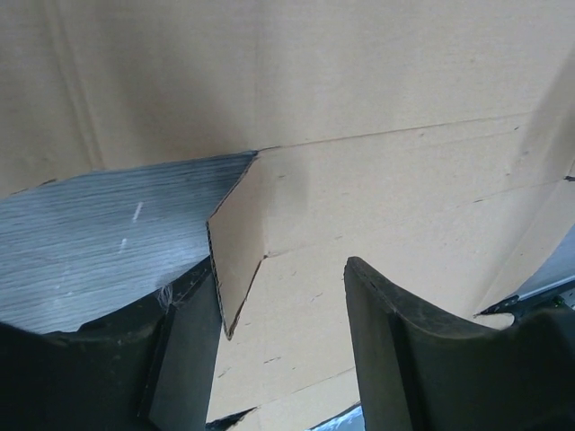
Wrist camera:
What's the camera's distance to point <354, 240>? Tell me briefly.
Point <354, 240> sits 219 mm from the camera.
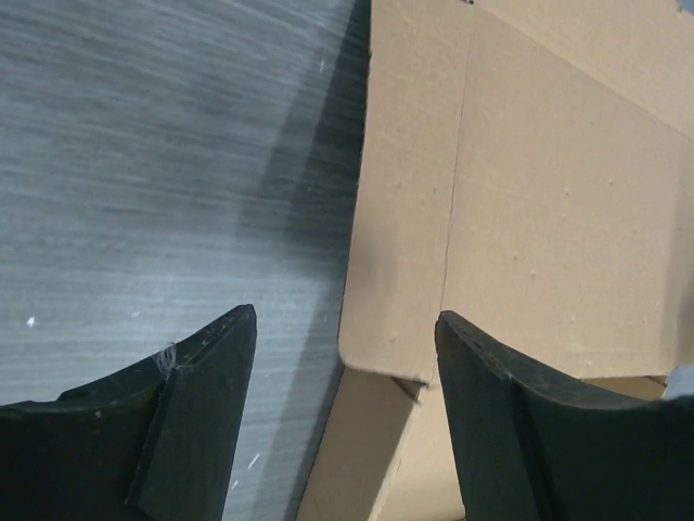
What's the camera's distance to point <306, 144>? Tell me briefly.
Point <306, 144> sits 189 mm from the camera.
